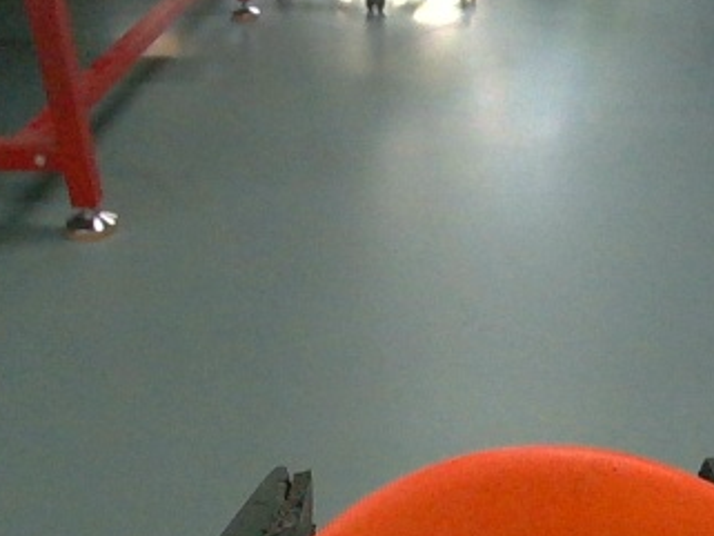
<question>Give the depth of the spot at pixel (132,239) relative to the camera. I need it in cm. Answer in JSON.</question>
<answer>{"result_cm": 146.9}</answer>
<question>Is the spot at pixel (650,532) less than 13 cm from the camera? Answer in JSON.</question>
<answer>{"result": true}</answer>
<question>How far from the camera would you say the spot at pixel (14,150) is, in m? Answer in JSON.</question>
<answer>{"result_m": 1.436}</answer>
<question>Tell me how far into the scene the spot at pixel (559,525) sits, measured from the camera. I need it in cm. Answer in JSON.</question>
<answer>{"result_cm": 6.6}</answer>
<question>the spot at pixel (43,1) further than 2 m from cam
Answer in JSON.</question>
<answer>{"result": false}</answer>
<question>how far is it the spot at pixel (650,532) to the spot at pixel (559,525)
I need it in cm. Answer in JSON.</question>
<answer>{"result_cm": 0.7}</answer>
